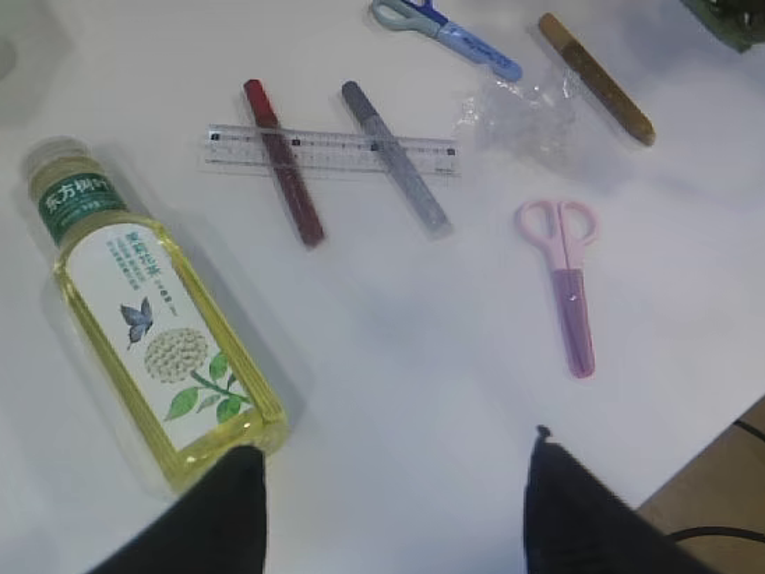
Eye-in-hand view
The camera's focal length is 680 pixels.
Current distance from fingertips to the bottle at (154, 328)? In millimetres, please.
226
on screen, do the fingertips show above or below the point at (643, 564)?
above
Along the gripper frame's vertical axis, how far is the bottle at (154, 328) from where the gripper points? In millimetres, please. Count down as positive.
49
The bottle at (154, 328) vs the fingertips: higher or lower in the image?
higher
